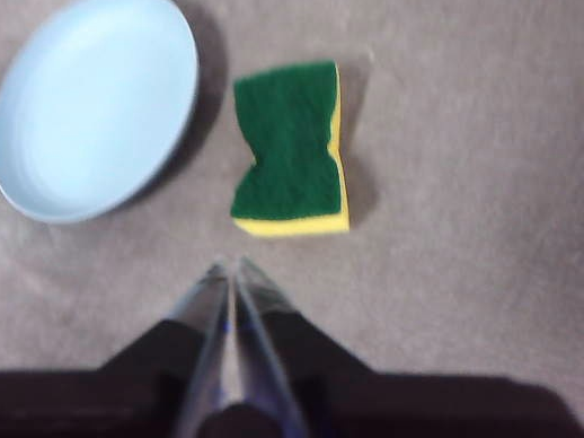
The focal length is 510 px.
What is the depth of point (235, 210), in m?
0.30
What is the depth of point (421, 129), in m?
0.30
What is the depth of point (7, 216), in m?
0.44
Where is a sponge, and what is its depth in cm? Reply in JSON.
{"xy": [292, 190], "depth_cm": 28.7}
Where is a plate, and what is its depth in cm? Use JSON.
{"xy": [94, 107], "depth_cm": 42.3}
